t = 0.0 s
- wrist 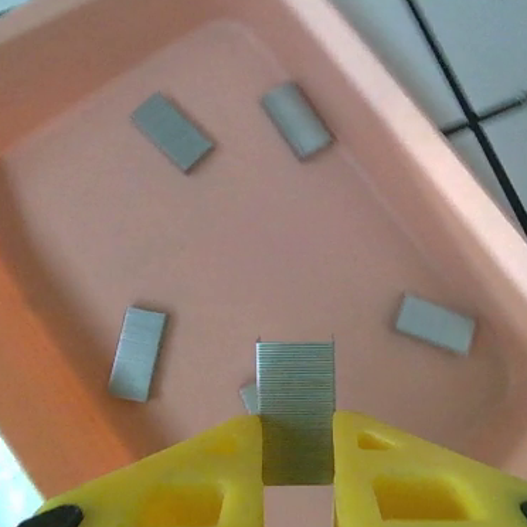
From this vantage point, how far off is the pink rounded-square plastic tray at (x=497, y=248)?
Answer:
0.156 m.
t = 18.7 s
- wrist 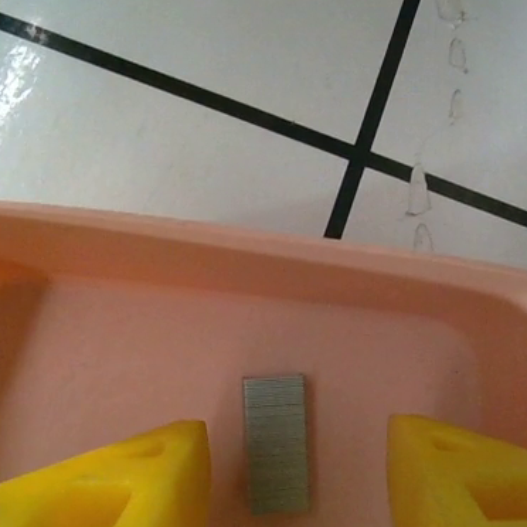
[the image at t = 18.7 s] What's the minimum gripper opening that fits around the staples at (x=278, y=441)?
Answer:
0.013 m.
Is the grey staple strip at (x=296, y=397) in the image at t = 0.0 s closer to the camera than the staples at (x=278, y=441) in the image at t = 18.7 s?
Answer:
Yes.
